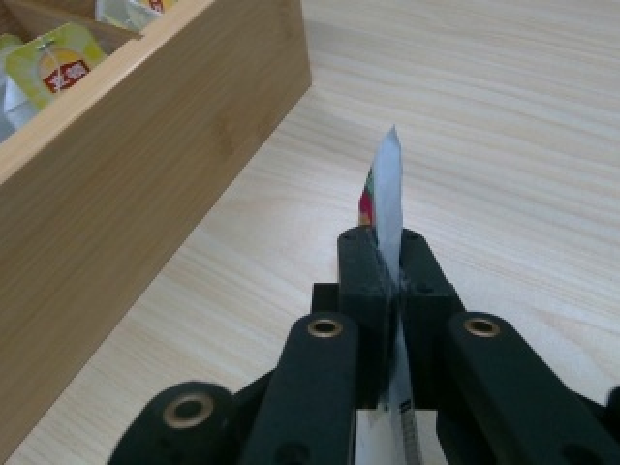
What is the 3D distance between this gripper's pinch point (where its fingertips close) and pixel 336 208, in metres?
0.077

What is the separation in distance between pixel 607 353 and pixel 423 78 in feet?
0.524

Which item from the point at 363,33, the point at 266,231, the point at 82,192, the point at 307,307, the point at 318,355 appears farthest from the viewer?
the point at 363,33

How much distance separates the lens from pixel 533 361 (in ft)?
0.193

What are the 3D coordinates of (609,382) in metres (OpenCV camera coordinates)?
(0.099, 0.050, 0.131)

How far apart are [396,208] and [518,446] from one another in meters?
0.051

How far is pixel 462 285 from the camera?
0.522ft

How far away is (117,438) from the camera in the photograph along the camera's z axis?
147 mm

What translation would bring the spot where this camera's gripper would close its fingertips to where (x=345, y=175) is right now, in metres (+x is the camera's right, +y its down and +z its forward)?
(0.000, -0.033, 0.085)

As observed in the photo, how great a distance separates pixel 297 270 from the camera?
173mm

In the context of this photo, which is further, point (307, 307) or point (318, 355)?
point (307, 307)

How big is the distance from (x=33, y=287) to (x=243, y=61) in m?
0.113

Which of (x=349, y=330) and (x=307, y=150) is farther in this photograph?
(x=307, y=150)

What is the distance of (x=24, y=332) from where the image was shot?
0.135 m

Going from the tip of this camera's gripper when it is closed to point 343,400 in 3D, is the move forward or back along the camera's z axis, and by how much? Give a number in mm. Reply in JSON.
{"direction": "back", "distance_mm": 57}

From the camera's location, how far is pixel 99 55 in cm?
14.7

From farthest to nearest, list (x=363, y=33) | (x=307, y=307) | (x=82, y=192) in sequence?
1. (x=363, y=33)
2. (x=307, y=307)
3. (x=82, y=192)

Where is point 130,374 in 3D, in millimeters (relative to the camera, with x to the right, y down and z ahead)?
(-65, 52, 158)

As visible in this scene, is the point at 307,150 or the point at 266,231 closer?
the point at 266,231

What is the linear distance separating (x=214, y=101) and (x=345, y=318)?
0.416 feet

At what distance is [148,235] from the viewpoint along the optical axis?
16.6 centimetres

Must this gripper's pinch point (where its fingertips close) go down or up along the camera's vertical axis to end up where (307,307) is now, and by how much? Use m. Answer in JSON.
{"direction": "down", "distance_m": 0.022}

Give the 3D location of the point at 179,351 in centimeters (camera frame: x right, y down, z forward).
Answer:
(-4.8, 4.4, 16.0)

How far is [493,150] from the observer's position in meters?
0.193

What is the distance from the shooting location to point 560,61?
0.726ft

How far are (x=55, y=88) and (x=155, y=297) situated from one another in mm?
82

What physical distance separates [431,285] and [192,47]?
0.122m
